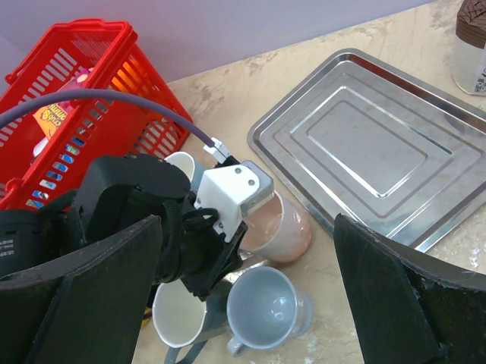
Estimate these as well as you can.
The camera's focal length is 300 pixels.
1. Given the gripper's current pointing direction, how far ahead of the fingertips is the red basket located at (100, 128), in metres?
0.294 metres
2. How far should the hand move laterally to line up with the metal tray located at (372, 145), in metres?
0.188 metres to the right
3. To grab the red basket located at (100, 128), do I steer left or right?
left
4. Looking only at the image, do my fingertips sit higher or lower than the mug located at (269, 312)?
higher
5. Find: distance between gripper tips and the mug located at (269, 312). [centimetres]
28.0 centimetres
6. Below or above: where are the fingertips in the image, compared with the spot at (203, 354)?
above
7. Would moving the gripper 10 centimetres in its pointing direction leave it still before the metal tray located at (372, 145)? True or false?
true
